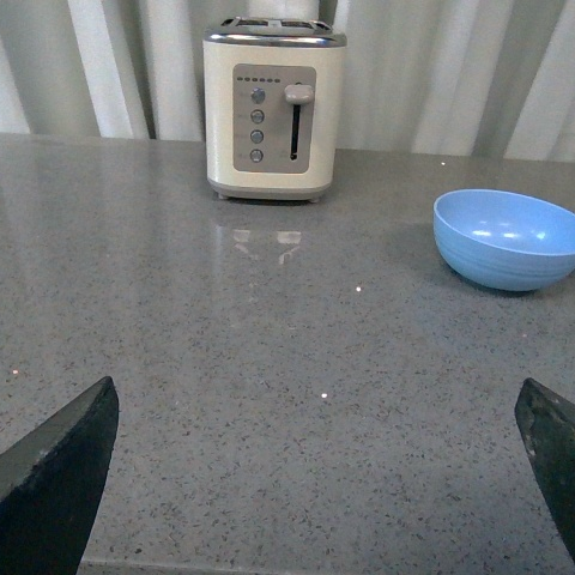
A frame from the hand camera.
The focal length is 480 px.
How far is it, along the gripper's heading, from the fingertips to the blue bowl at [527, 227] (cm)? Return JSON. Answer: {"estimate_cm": 35.5}
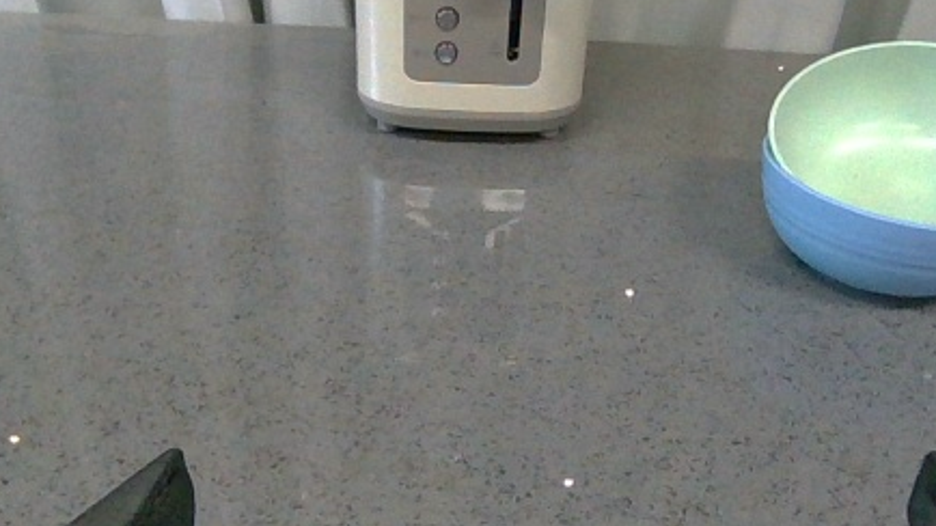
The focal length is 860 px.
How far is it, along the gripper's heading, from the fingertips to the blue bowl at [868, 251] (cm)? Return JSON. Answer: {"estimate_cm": 26.8}
